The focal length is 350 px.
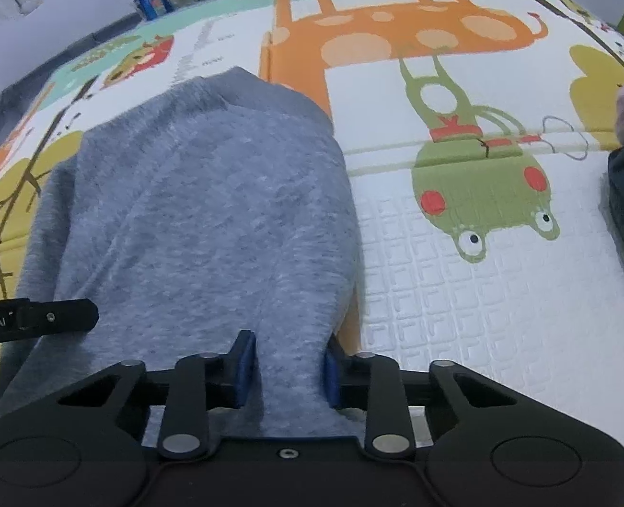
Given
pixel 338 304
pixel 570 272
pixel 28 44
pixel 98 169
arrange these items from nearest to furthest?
pixel 338 304, pixel 570 272, pixel 98 169, pixel 28 44

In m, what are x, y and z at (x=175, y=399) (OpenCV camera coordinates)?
(-0.029, 0.031, 0.067)

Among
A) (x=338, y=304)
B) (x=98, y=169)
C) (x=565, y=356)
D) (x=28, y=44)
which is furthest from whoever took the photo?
(x=28, y=44)

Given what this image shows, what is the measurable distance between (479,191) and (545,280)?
3.01 inches

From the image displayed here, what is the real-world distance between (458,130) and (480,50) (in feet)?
0.500

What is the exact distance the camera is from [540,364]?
0.164 metres

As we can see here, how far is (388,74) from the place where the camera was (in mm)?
309

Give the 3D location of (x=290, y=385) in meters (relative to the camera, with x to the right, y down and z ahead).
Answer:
(-0.007, 0.044, 0.113)

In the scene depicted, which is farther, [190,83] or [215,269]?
[190,83]

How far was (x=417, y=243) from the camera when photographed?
216mm

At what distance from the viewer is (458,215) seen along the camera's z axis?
219 millimetres

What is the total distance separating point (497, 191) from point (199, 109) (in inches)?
8.87

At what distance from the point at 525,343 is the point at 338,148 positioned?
165 mm

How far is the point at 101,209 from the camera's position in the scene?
220 mm

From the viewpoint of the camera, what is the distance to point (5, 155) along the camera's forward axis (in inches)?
18.25

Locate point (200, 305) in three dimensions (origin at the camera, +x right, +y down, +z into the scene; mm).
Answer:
(-57, 27, 176)

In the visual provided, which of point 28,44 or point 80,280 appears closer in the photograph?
point 80,280

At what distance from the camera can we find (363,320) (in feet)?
0.654

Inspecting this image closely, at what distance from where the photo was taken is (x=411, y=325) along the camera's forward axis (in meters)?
0.192

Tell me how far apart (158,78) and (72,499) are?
498 mm

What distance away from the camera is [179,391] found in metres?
0.071

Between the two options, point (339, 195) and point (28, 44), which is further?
point (28, 44)

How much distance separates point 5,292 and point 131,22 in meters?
1.477
